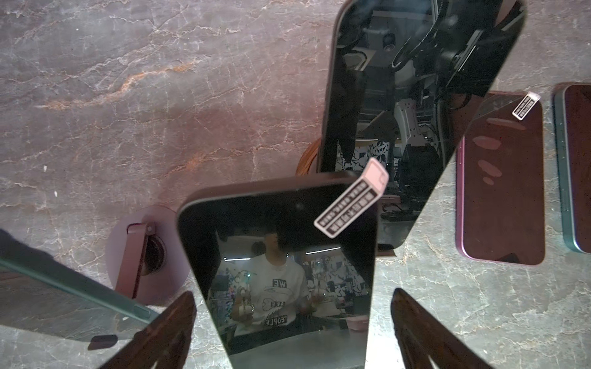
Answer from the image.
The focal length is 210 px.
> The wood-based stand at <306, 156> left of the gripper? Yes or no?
No
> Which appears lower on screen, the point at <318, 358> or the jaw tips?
The point at <318, 358>
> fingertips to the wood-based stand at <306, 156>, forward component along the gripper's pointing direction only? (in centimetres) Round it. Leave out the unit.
13
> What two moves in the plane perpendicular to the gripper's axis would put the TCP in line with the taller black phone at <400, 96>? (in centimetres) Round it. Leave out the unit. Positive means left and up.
(-5, 8)
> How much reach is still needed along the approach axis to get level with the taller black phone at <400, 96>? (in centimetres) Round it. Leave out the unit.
4
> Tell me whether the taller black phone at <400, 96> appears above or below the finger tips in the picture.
Above
